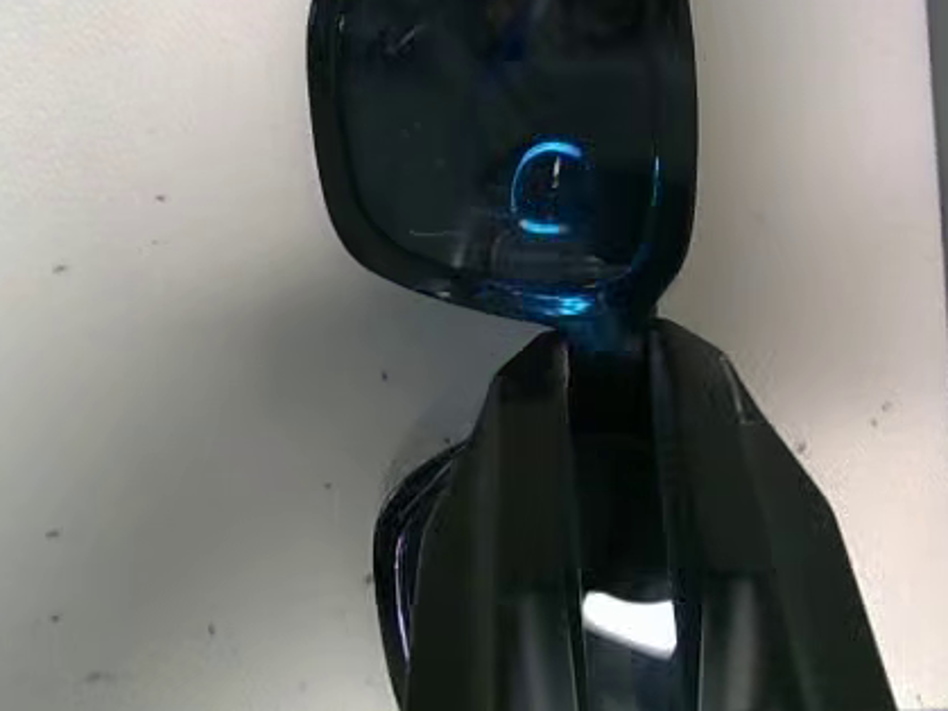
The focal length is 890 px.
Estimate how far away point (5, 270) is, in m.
0.13
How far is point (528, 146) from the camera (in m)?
0.12
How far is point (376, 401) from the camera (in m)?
0.14
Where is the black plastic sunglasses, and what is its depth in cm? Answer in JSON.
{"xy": [503, 112], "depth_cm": 12.0}
